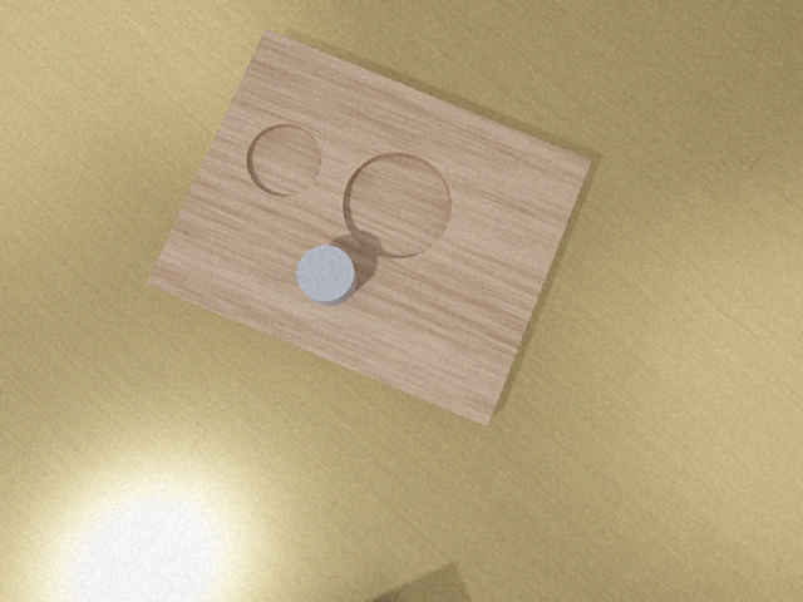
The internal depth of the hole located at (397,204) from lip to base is 0.006 m.
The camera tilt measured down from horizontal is 83°.
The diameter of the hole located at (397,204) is 0.046 m.
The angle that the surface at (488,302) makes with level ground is 0°.
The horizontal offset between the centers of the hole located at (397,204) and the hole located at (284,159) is 0.052 m.
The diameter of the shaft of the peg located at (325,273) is 0.022 m.
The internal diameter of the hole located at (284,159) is 0.032 m.
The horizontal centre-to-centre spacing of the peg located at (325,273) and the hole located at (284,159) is 0.055 m.
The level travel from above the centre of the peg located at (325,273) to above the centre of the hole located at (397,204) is 0.042 m.
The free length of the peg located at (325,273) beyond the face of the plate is 0.018 m.
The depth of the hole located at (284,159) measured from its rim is 0.004 m.
